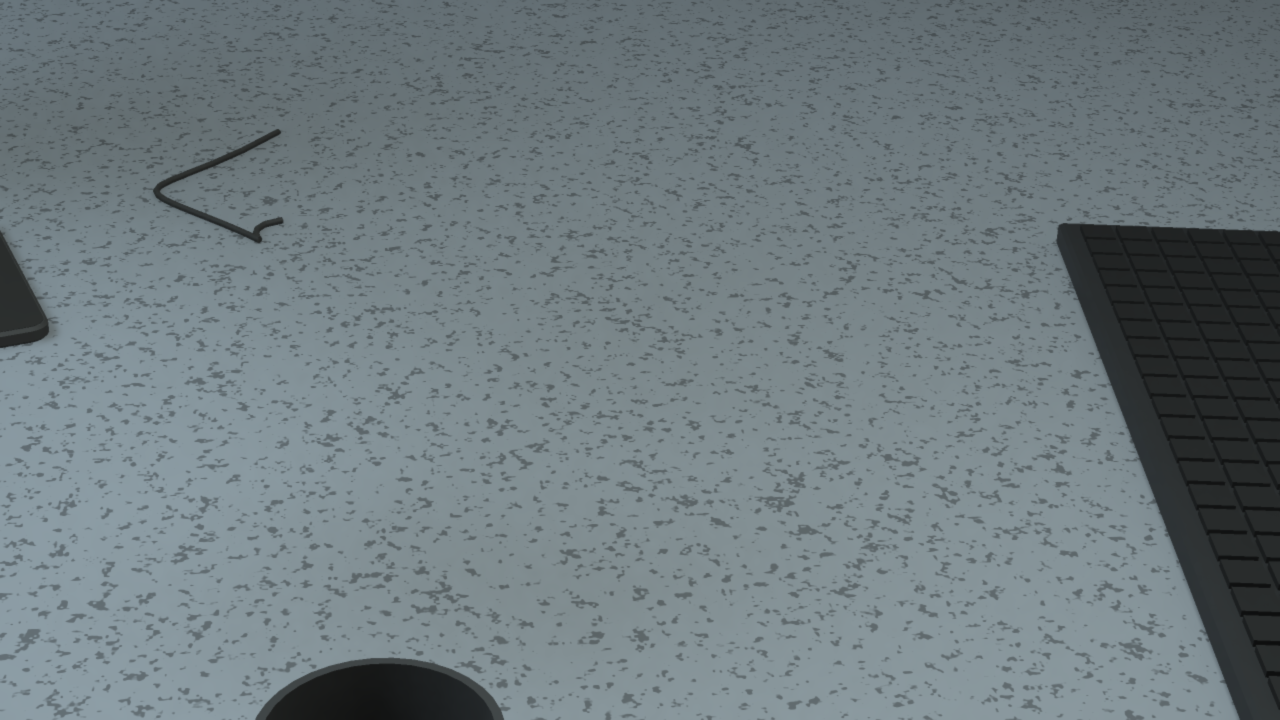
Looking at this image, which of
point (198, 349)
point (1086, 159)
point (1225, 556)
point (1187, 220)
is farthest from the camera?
point (1086, 159)

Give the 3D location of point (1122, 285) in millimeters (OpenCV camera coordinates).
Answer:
(242, -37, 1028)

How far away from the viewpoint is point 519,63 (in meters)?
1.335

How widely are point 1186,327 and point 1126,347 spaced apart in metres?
0.037

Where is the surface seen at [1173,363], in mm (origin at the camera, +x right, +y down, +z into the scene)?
(250, 2, 960)

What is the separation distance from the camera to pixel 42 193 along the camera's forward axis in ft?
3.693

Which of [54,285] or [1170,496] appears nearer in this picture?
[1170,496]

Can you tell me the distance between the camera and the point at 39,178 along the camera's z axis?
1144mm

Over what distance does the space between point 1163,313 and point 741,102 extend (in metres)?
0.371

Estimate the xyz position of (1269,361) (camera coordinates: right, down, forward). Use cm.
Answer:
(29.5, 0.1, 96.1)

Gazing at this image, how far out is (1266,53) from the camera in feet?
4.600

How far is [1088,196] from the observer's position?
3.839ft

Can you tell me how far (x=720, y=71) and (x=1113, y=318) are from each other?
16.30 inches

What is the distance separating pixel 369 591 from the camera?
2.619ft

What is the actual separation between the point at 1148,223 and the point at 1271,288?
121mm

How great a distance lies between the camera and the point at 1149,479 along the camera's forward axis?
2.906 ft

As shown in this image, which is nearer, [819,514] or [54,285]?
[819,514]

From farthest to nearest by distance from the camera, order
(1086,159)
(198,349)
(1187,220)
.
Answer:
(1086,159) → (1187,220) → (198,349)

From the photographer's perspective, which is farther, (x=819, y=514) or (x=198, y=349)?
(x=198, y=349)

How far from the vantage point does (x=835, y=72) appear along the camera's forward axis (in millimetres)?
1340

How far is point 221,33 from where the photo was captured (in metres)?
1.368

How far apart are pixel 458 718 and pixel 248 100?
712 mm

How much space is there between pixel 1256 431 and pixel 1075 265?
0.601ft
